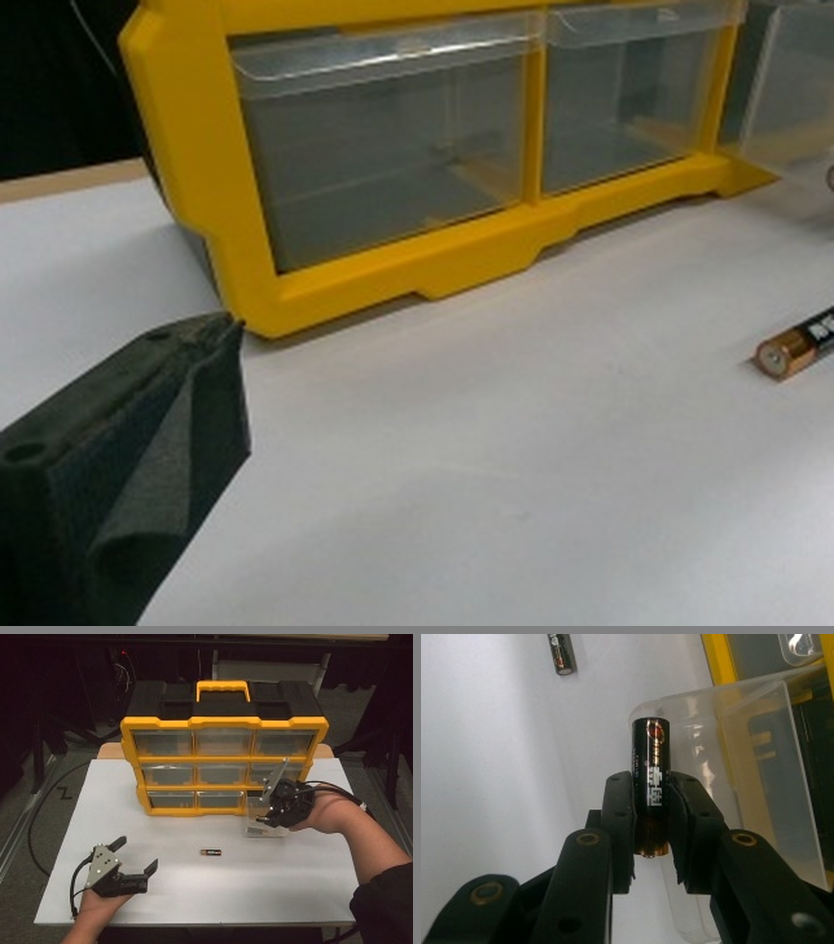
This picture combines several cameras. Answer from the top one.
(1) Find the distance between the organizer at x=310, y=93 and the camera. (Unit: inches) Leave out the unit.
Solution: 8.0
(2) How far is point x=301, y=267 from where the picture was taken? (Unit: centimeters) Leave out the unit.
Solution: 23.5
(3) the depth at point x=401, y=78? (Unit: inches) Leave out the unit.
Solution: 8.5
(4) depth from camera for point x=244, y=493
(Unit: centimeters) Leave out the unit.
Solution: 18.4
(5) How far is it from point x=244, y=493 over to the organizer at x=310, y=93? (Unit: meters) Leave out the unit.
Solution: 0.125
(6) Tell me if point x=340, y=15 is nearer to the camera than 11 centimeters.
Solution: No.
